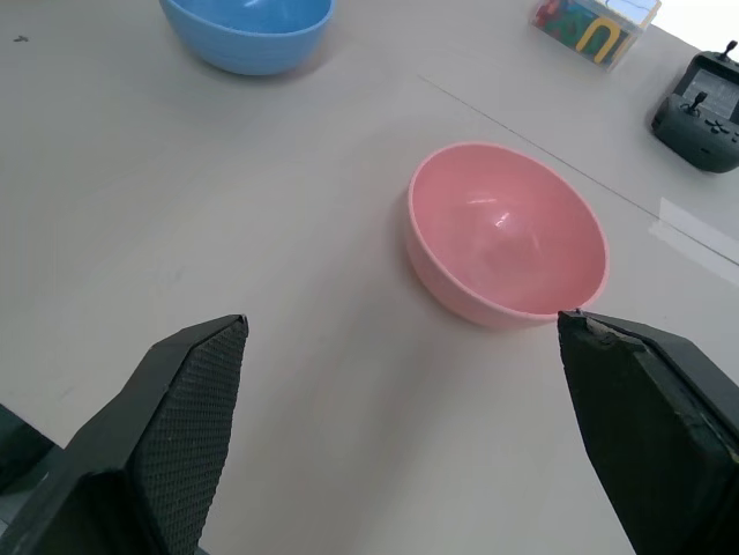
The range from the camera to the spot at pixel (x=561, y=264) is 0.309 m.
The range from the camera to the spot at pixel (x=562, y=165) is 0.415 m.
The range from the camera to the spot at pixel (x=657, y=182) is 0.443 m.
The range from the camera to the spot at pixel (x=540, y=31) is 0.545 m.
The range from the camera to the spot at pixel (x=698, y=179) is 0.464 m.
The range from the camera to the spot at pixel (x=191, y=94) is 0.337 m.
